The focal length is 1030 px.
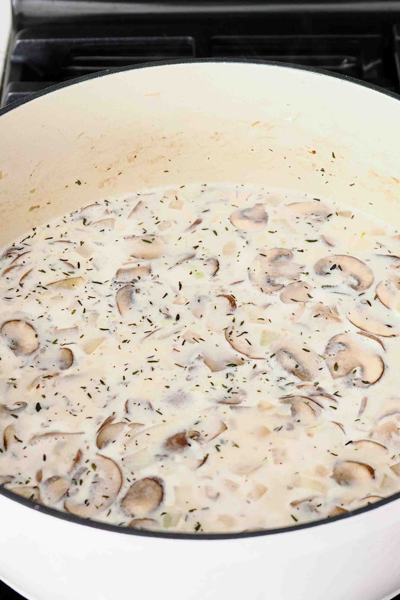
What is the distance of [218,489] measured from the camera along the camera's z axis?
0.66 meters

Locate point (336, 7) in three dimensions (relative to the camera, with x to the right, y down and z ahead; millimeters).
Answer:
(146, -313, 1102)

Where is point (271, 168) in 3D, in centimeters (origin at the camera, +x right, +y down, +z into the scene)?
(6, -11, 90)

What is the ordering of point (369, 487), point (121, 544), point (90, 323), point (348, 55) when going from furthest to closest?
point (348, 55) > point (90, 323) > point (369, 487) > point (121, 544)

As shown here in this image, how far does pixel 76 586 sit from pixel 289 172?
466mm

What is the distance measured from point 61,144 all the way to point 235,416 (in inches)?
10.6

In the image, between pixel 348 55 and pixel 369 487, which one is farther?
pixel 348 55

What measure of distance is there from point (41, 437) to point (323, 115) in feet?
1.12

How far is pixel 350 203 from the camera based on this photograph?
0.90m

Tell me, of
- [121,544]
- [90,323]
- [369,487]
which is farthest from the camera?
[90,323]

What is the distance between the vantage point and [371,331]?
0.78 m

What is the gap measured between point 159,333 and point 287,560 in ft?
1.02

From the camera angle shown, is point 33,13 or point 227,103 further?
point 33,13

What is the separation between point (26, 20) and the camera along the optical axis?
3.60ft

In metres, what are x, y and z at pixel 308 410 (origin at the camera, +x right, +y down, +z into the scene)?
(0.08, 0.08, 0.71)

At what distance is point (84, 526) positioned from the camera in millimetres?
477

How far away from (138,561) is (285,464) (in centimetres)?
21

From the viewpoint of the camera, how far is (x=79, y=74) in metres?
1.03

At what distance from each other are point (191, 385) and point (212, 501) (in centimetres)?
11

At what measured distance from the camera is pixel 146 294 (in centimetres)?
81

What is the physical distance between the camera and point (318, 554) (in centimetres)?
49

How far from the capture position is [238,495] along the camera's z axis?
2.14 ft

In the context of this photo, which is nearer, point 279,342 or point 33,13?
point 279,342
